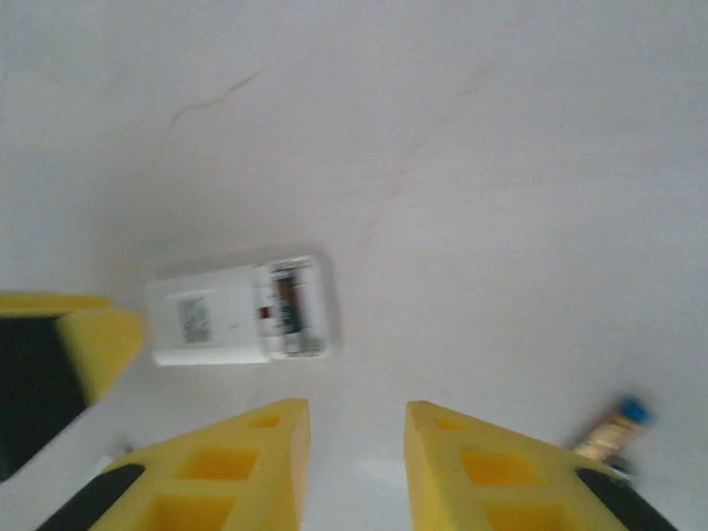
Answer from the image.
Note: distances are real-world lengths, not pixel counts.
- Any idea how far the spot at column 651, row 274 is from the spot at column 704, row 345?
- Close to 3.0 cm.
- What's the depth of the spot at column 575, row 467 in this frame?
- Approximately 6.4 cm.
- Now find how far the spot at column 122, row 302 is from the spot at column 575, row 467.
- Around 31.0 cm.
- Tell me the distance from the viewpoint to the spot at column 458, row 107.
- Maybe 19.2 cm.
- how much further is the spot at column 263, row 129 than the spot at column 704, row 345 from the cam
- It's 8.6 cm deeper.
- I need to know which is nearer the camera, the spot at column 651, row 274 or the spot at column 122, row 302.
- The spot at column 651, row 274 is nearer.
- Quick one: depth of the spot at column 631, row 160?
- Roughly 16.3 cm from the viewpoint.
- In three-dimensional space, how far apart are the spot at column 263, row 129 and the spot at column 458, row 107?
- Straight line: 10.8 cm.
